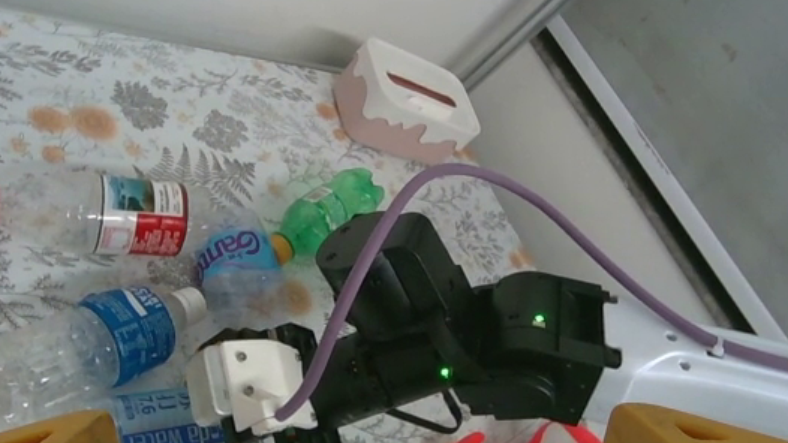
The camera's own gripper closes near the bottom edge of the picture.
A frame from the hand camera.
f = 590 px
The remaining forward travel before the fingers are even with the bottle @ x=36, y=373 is 226 millimetres.
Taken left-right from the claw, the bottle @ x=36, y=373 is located 205 millimetres to the left.
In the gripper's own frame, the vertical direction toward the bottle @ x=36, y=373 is down.
